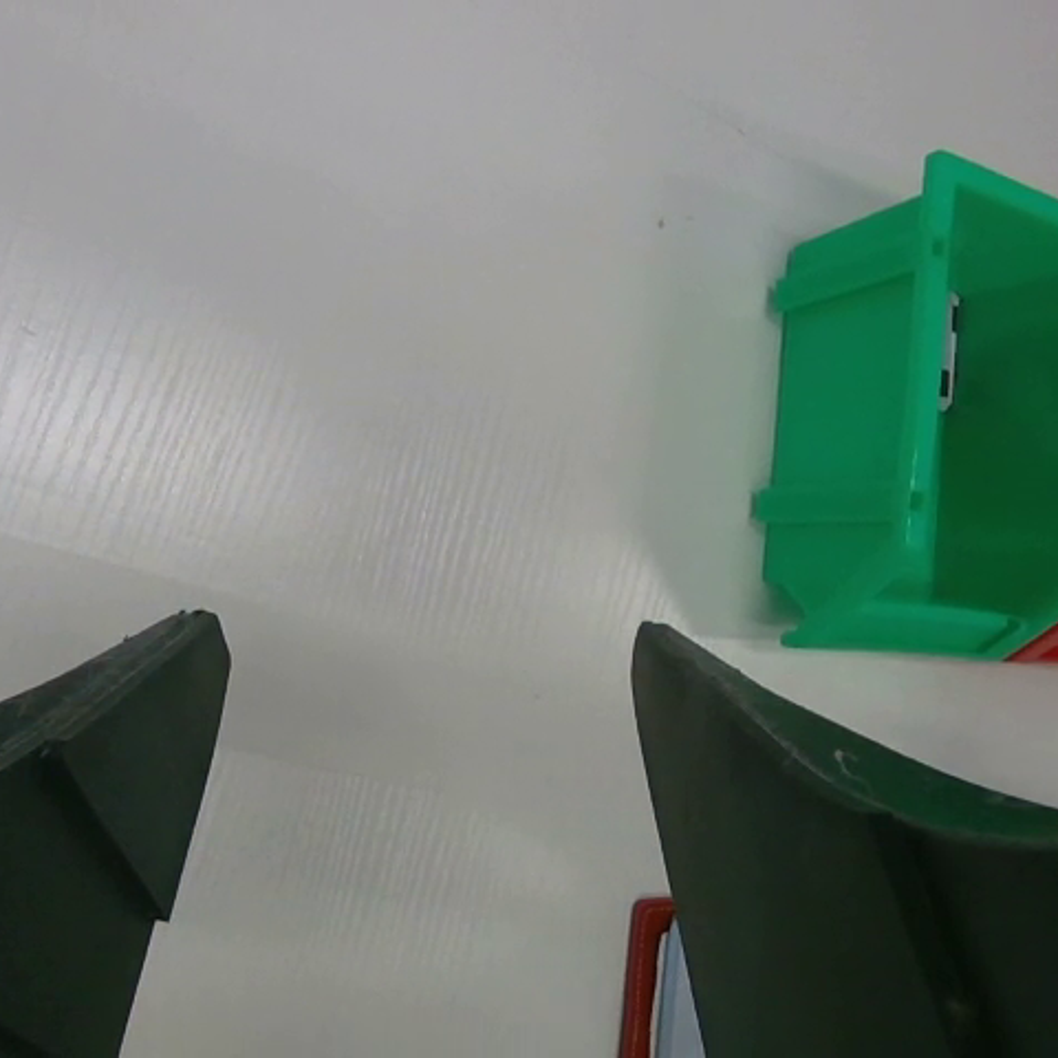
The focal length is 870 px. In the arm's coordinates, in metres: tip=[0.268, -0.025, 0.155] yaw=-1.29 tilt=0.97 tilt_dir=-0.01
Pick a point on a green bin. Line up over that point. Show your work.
Green bin: at (911, 307)
Going straight down, the gripper lands at: (273, 595)
Error right in the picture ≈ 0.207 m
Error up in the picture ≈ 0.101 m
Picture right, in the arm's axes = (cos(yaw), sin(yaw)) = (cos(-1.29), sin(-1.29)) = (0.277, -0.961)
Picture up, in the arm's axes = (-sin(yaw), cos(yaw)) = (0.961, 0.277)
Move = error right * picture right + error up * picture up = 0.207 * (0.277, -0.961) + 0.101 * (0.961, 0.277) = (0.154, -0.171) m
New position = tip + move = (0.268, -0.025) + (0.154, -0.171) = (0.422, -0.196) m
Length of the move = sqrt(0.154^2 + (-0.171)^2) = 0.230 m
Lined up before the move (within 0.02 m)? 0.230 >= 0.02, so no
